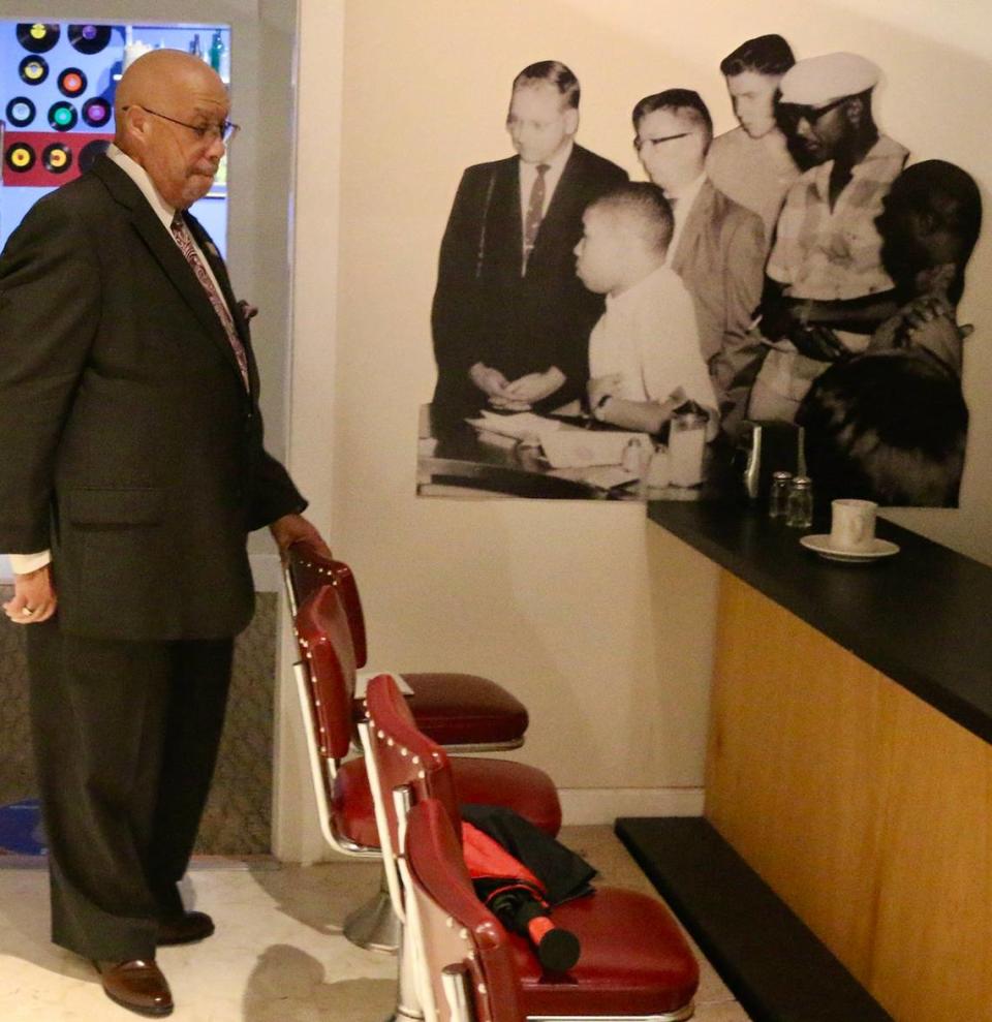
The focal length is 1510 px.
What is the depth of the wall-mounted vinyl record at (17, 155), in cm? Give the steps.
Opposite edges: (19, 141), (19, 172)
Real span ≈ 12.1 cm
Apparent span = 172 − 141 = 31 px
Distance from the camera = focal length × real span / apparent span = 1510 × 12.1 / 31 = 589.4 cm
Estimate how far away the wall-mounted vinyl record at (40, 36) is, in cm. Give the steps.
Opposite edges: (16, 38), (59, 38)
Real span ≈ 16.7 cm
Apparent span = 59 − 16 = 43 px
Distance from the camera = focal length × real span / apparent span = 1510 × 16.7 / 43 = 586.4 cm
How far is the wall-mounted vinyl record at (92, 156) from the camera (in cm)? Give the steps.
Opposite edges: (79, 171), (109, 141)
Real span ≈ 16.3 cm
Apparent span = √((109 − 79)² + (171 − 141)²) = 42 px
Distance from the camera = focal length × real span / apparent span = 1510 × 16.3 / 42 = 586.0 cm
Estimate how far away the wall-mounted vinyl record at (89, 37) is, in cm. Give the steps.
Opposite edges: (67, 37), (111, 37)
Real span ≈ 16.7 cm
Apparent span = 111 − 67 = 44 px
Distance from the camera = focal length × real span / apparent span = 1510 × 16.7 / 44 = 573.1 cm
